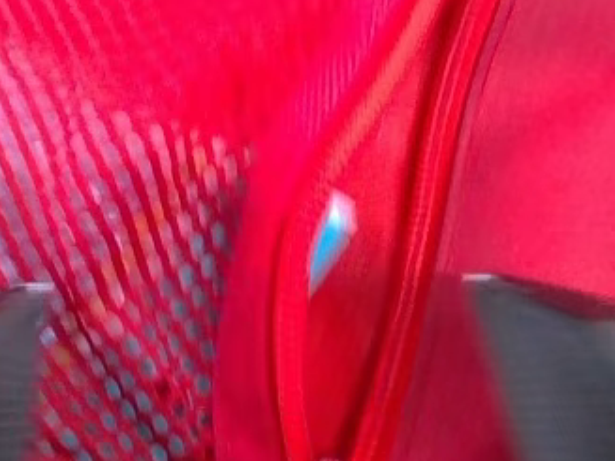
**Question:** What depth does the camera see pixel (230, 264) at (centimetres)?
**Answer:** From where the picture was taken, pixel (230, 264) is about 10.9 centimetres away.

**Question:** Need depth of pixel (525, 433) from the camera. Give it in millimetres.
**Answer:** In this image, the depth of pixel (525, 433) is roughly 92 millimetres.

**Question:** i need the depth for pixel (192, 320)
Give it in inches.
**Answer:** From the lens, pixel (192, 320) is about 4.2 inches away.

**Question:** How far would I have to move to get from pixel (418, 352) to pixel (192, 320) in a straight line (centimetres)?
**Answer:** Between pixel (418, 352) and pixel (192, 320), the distance is 3.3 centimetres.

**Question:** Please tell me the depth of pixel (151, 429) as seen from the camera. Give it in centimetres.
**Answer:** The distance from the camera to pixel (151, 429) is 10.2 centimetres.

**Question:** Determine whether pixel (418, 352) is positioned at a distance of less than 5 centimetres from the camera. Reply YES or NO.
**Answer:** NO.

